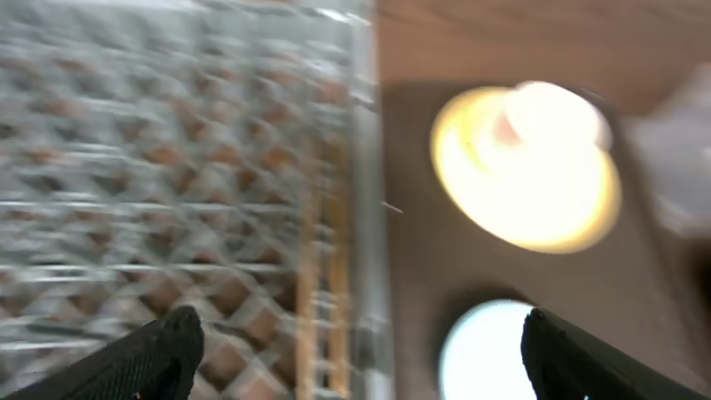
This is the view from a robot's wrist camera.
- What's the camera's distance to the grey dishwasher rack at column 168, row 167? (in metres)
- approx. 0.341 metres
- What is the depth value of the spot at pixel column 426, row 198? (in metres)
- approx. 0.365 metres
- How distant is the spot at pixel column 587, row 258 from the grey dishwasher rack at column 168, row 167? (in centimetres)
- approx. 42.0 centimetres
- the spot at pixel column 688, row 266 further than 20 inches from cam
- no
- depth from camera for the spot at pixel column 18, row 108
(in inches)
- approx. 13.5 inches
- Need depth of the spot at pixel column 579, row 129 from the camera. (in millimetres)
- approx. 309 millimetres
